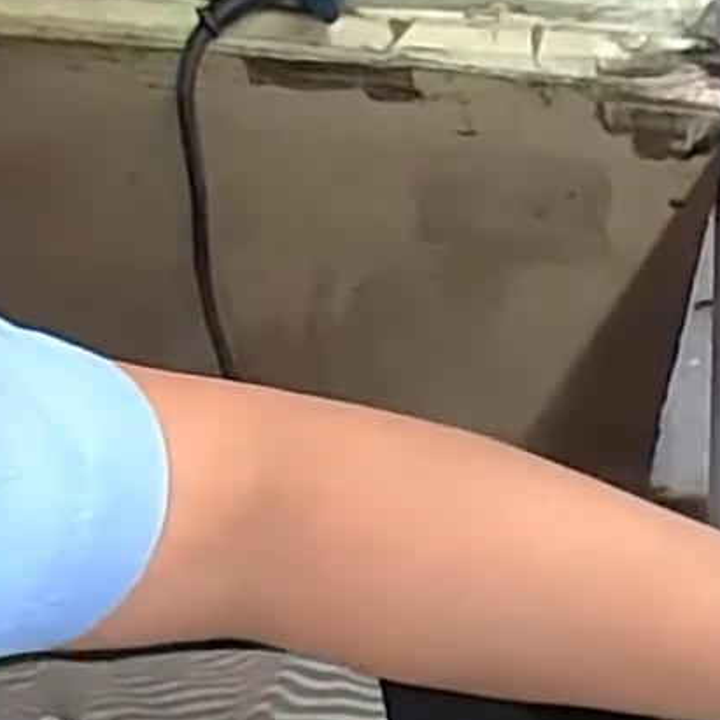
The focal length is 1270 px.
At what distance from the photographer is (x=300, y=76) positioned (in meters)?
0.567

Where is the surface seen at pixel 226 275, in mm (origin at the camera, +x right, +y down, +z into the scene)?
(-70, -46, 694)

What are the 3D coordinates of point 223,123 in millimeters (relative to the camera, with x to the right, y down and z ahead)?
(-64, -112, 605)

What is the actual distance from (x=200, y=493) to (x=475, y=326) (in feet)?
1.152

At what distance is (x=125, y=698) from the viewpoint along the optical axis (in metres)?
0.604

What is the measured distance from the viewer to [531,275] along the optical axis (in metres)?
0.651

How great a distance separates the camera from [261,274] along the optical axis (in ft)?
2.262

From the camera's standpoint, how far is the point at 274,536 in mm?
357

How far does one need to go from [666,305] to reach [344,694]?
0.246 meters

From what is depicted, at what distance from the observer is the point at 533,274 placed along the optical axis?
650mm

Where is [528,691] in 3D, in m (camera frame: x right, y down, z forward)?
(0.049, 0.095, 0.370)

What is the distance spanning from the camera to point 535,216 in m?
0.617

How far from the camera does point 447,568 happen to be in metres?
0.352

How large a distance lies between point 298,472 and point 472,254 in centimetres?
30.8

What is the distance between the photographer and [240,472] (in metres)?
0.361
